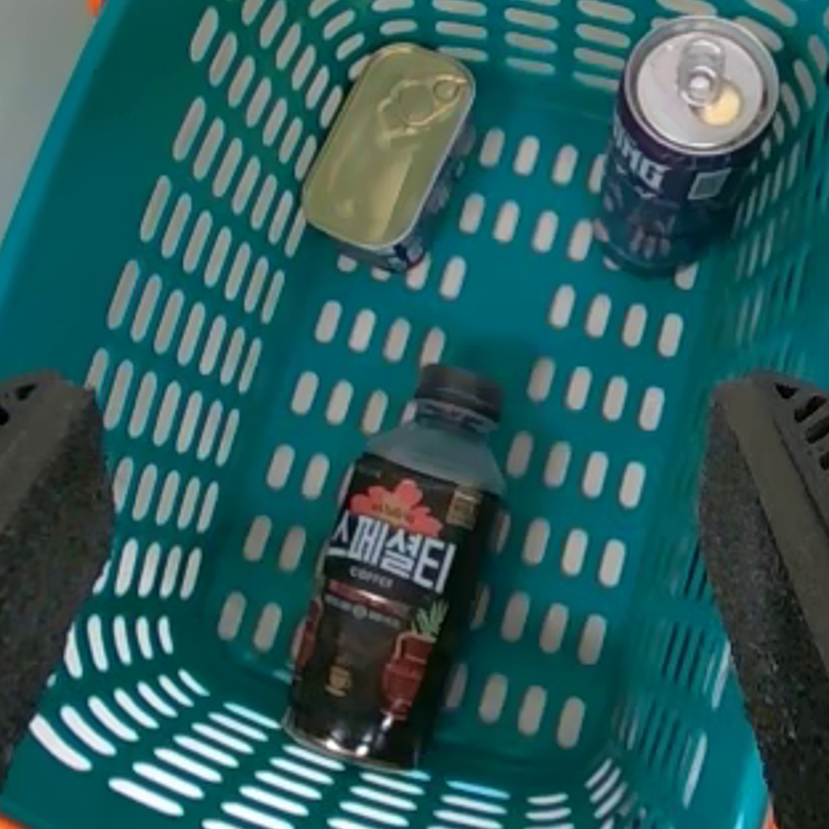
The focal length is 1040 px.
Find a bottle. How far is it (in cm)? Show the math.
Location: (397, 577)
Endpoints: (345, 759), (456, 368)
Size in the image = sqrt((456 - 345)^2 + (759 - 368)^2) = 406 px
True size: about 16.2 cm
Depth = focal length * true size / size in the image = 1040 * 16.2 / 406 = 41.5 cm
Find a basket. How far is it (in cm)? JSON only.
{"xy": [25, 285], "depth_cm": 31.5}
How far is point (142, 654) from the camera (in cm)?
42.6
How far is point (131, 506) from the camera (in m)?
0.409
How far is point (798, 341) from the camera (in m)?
0.339
